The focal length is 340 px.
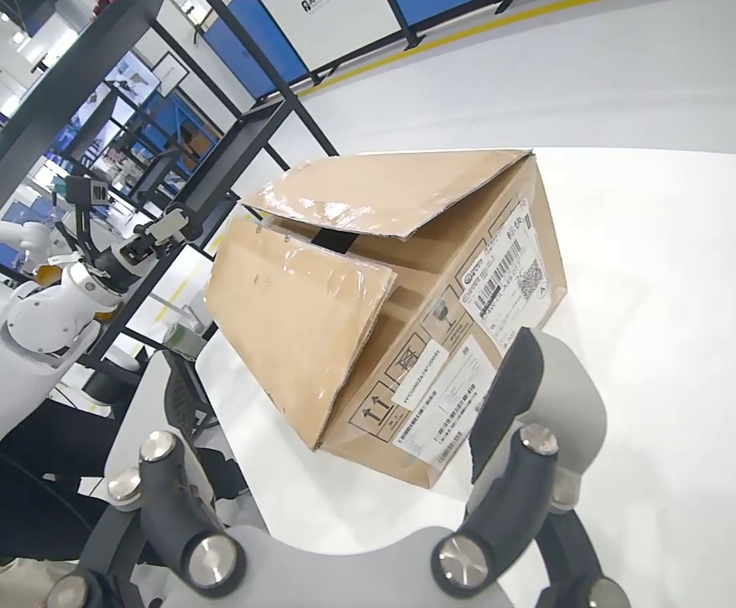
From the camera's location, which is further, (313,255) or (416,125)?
(416,125)

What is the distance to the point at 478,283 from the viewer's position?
0.783 ft

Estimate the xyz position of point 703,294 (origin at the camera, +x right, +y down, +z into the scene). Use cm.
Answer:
(26.7, -0.7, 25.9)

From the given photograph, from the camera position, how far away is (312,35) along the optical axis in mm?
3114

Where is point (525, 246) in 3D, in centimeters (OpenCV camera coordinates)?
(11.9, -4.2, 25.5)

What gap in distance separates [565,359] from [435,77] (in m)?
2.598

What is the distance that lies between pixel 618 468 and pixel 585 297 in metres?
0.147

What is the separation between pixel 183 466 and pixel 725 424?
32.0 cm

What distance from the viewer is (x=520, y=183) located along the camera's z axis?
227 millimetres

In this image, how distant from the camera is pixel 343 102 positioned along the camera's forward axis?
2911 millimetres

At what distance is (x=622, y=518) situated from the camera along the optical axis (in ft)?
0.732

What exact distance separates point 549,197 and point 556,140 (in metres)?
1.181

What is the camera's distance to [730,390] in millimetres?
221

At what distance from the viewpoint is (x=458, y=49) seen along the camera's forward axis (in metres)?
2.205

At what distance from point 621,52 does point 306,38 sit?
287.2 cm

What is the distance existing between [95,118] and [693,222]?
1.791 m

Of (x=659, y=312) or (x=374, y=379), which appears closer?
(x=374, y=379)

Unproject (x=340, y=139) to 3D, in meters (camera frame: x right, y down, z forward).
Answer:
(-0.208, -1.214, 2.522)

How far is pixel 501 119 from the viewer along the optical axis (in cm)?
157.2

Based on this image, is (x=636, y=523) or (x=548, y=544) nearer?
(x=548, y=544)

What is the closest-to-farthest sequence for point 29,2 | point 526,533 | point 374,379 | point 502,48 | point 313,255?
1. point 526,533
2. point 374,379
3. point 313,255
4. point 502,48
5. point 29,2

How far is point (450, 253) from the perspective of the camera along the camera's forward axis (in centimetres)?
22.3

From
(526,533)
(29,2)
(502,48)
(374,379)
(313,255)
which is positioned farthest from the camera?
(29,2)
